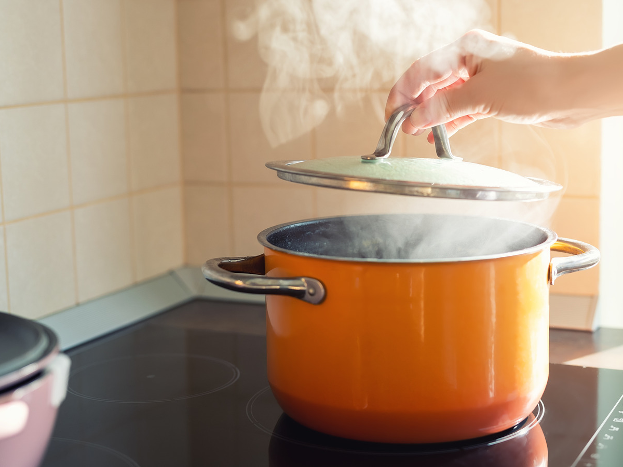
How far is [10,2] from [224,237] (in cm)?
52

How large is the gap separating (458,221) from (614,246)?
458mm

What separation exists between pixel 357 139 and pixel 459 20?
241 millimetres

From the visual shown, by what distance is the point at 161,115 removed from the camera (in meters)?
1.26

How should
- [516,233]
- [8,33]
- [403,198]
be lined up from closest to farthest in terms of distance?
[516,233] → [8,33] → [403,198]

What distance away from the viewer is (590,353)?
0.97 m

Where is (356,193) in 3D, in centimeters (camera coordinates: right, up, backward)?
(7, 6, -120)

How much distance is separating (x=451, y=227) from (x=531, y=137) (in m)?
0.32

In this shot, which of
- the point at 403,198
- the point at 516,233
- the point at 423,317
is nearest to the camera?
the point at 423,317

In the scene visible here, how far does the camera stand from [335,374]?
65 cm

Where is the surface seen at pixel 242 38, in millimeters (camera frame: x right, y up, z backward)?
(-114, 326, -1242)

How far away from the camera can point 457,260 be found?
1.99 ft

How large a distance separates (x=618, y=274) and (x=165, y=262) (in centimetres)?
76

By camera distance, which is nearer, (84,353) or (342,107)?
(84,353)

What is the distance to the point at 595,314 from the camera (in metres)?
1.07

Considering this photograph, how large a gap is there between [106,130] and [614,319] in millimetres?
860

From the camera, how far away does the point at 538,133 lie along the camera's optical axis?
1071mm

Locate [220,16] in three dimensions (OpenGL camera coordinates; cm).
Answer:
(-15, 37, -126)

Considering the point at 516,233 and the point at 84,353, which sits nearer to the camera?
the point at 516,233

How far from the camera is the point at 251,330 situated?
1.08m

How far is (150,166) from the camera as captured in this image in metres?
1.25

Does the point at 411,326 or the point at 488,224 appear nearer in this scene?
the point at 411,326

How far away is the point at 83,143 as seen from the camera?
3.59 ft
